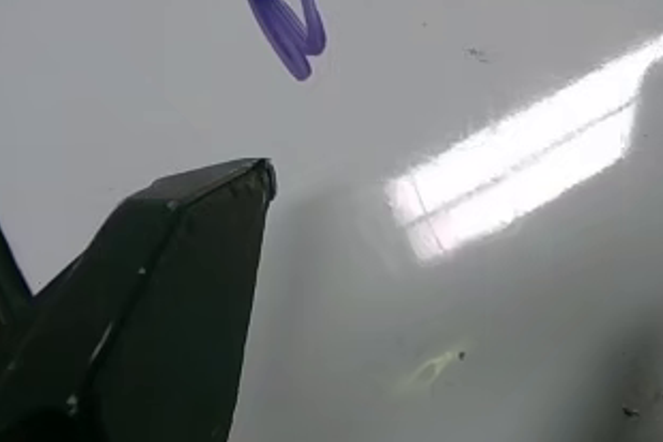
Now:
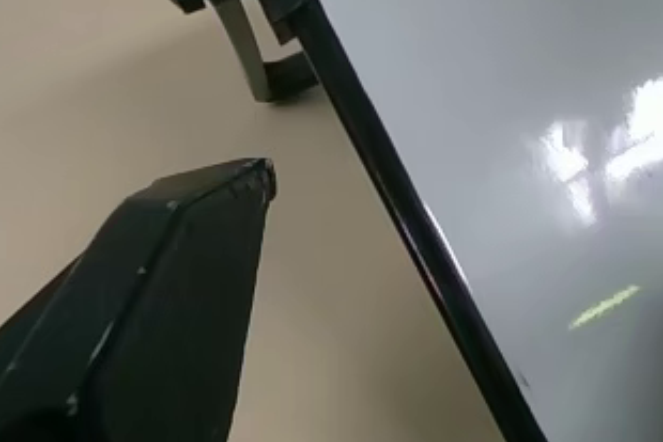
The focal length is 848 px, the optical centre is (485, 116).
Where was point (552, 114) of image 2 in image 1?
hidden
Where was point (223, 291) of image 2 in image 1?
on the gripper
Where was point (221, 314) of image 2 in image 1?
on the gripper
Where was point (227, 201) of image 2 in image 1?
on the gripper
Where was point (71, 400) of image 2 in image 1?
on the gripper
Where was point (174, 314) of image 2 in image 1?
on the gripper
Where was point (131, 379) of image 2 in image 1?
on the gripper
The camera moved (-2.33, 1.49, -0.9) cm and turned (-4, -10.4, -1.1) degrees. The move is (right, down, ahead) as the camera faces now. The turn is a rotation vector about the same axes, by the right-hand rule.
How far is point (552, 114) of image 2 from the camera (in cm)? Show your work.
Match in image 1: hidden, so can't triangulate
Depth ≈ 13.5 cm
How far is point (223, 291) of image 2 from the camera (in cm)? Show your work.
Match in image 1: it moves with the camera, so can't triangulate
Depth ≈ 8.6 cm
